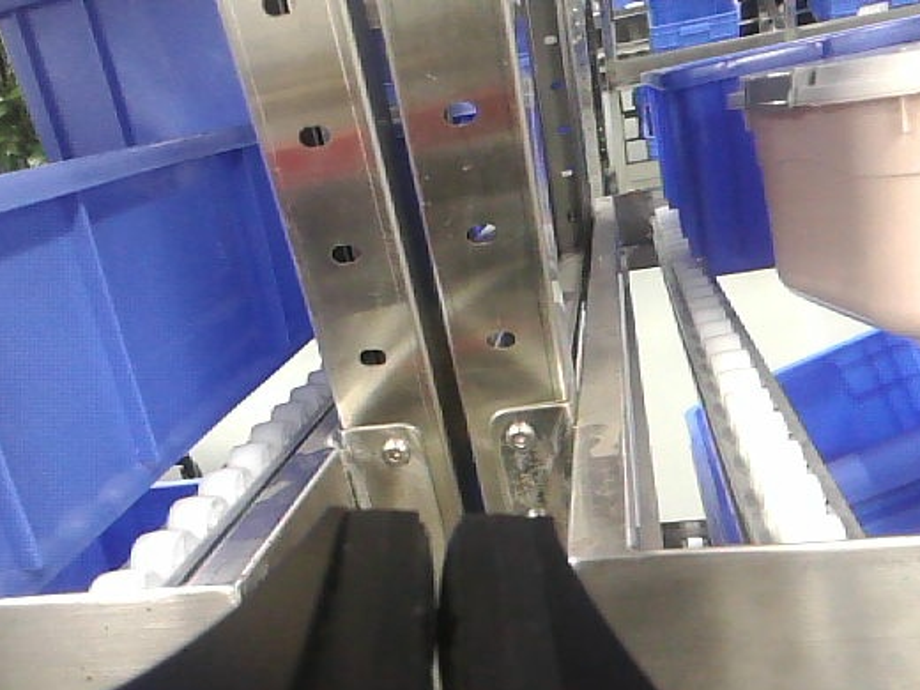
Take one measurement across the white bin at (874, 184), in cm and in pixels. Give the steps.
Real span ≈ 14.8 cm
Edge pixels: (874, 52), (874, 326)
Span in pixels = 326 - 52 = 274 px
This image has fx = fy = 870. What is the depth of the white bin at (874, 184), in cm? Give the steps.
Distance = focal length * real span / span in pixels = 870 * 14.8 / 274 = 47.0 cm
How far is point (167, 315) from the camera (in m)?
0.51
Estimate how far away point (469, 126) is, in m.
0.34
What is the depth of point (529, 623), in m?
0.09
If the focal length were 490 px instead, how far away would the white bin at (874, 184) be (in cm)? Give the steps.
Distance = focal length * real span / span in pixels = 490 * 14.8 / 274 = 26.5 cm
